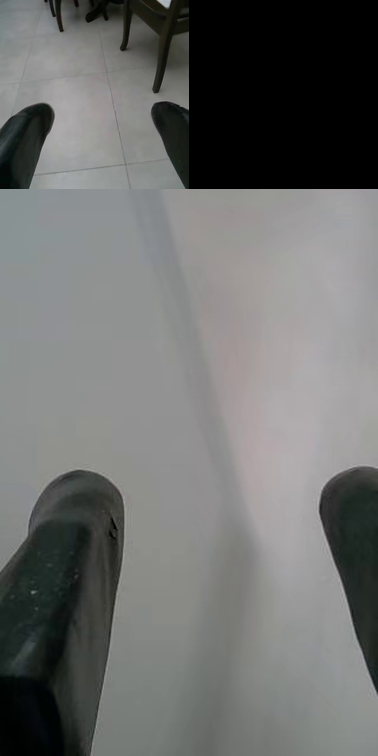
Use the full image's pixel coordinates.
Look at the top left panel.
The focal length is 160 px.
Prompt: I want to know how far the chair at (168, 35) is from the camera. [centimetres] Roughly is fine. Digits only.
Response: 63

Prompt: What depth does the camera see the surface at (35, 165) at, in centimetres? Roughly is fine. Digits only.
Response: 8

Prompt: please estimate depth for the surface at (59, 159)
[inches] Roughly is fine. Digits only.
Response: 28

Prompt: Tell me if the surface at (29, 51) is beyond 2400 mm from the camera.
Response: No

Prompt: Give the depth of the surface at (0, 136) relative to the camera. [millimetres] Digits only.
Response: 62

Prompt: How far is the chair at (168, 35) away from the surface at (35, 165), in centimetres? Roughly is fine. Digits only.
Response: 70

